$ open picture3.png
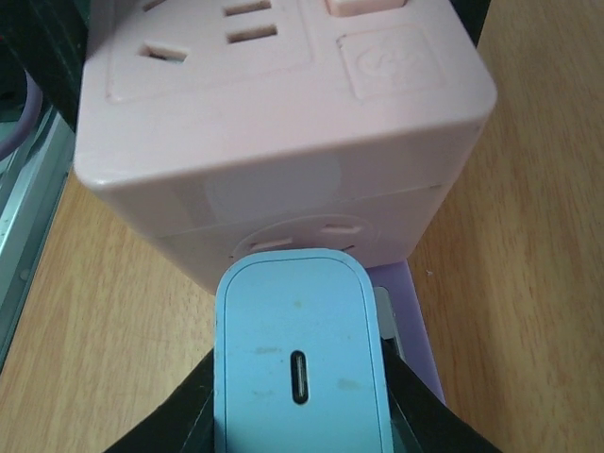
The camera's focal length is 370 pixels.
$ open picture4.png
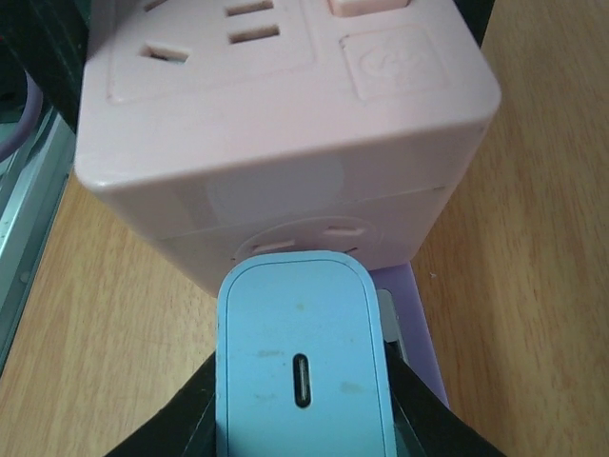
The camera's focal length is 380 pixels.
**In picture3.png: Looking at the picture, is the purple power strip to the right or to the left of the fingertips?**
Right

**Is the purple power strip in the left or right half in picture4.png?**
Right

